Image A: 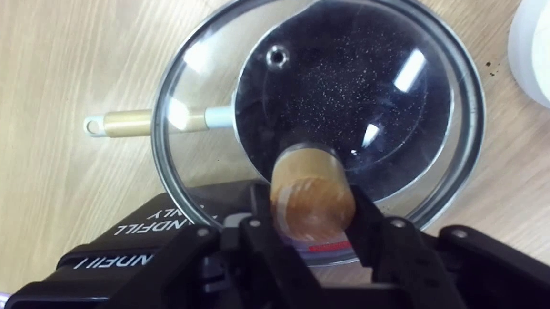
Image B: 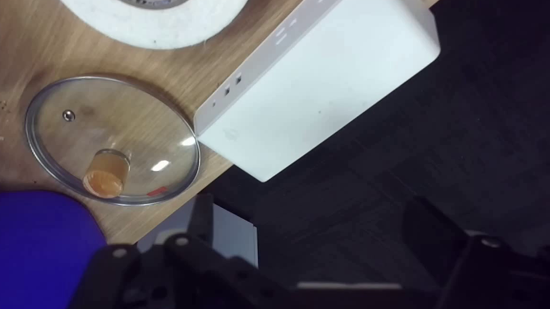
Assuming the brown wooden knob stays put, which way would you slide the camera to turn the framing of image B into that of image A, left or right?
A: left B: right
A: left
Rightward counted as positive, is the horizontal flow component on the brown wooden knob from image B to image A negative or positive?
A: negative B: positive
B: positive
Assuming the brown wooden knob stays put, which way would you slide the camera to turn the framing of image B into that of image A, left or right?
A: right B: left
B: left
